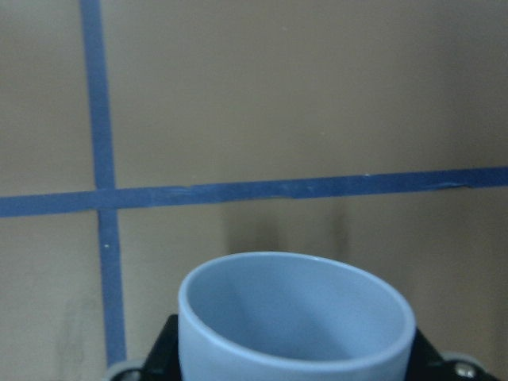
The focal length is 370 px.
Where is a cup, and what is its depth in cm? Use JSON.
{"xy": [267, 315], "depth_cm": 16.9}
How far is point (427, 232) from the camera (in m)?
0.186
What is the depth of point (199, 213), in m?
0.183
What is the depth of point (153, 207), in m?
0.182
